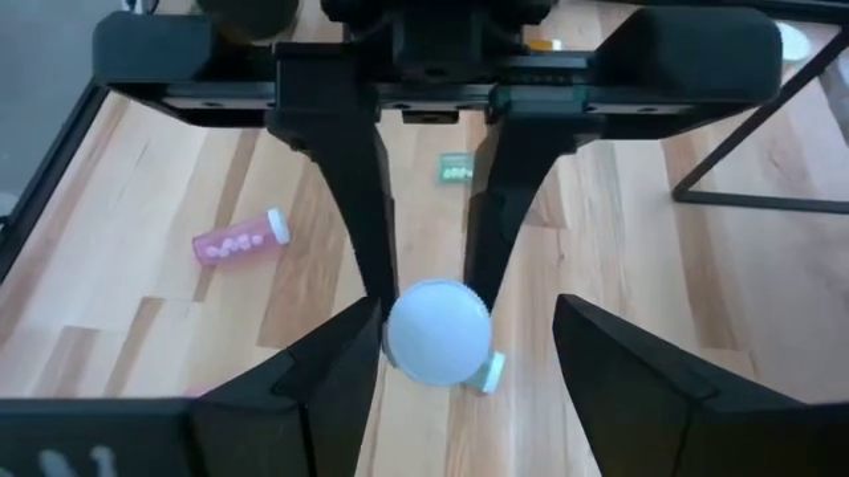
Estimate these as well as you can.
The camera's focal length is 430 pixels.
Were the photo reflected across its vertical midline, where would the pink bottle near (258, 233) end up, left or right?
Right.
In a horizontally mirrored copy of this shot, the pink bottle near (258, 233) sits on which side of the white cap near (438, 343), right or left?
Right.
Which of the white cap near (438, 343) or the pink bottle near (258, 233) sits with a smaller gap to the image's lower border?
The white cap.
